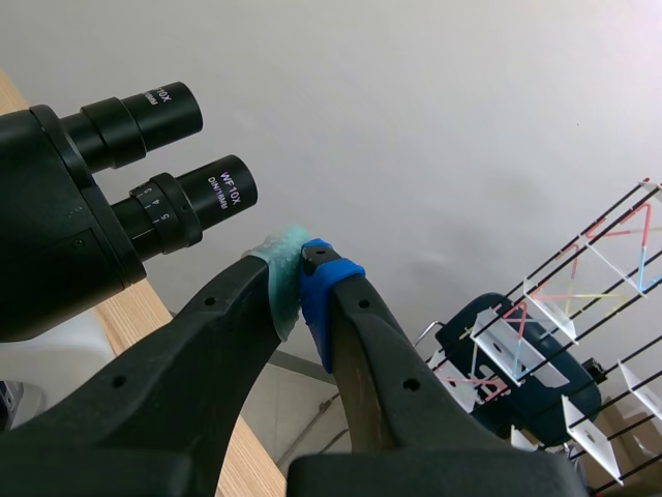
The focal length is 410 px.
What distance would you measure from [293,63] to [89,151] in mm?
833

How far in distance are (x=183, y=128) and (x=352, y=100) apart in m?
0.825

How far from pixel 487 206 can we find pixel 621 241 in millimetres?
410

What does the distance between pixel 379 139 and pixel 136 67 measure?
23.69 inches

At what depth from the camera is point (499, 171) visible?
1097mm

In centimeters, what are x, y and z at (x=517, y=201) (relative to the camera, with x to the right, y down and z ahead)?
(51.4, -12.8, 115.2)

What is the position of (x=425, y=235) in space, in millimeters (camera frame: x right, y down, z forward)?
(263, -32, 1213)

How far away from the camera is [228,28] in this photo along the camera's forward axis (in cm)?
88.8

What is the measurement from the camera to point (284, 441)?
4.845 feet

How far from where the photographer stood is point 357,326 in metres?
0.081

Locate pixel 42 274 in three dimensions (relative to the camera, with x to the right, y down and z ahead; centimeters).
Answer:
(-11.0, 1.1, 15.0)

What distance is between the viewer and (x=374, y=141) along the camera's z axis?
3.421 feet

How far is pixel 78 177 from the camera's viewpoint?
15.1cm

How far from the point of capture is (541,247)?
1.247m

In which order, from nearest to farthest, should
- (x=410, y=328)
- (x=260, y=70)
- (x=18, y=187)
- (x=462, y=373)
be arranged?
(x=18, y=187) < (x=260, y=70) < (x=462, y=373) < (x=410, y=328)

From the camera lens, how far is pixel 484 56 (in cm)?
93.0

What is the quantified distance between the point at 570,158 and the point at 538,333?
0.477 m

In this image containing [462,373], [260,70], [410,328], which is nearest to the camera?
[260,70]

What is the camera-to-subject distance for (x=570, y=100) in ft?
3.249

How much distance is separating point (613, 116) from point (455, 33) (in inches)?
18.68

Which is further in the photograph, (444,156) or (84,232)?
(444,156)

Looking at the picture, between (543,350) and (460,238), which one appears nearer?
(543,350)

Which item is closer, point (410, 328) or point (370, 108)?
point (370, 108)
